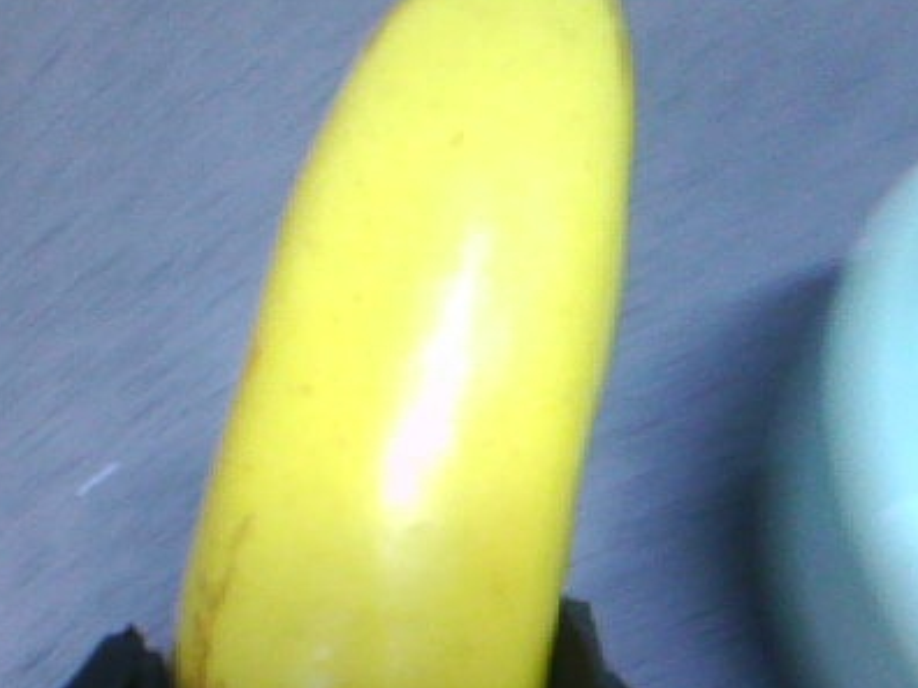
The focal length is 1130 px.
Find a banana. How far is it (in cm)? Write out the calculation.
Location: (379, 566)
Edge pixels: (205, 505), (566, 554)
Size in the image = √((566 - 205)² + (554 - 505)²) = 364 px
Real size ≈ 3.5 cm
Depth = focal length × real size / size in the image = 1130 × 3.5 / 364 = 10.9 cm
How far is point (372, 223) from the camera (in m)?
0.106
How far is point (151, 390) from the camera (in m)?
0.300
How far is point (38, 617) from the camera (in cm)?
26.6
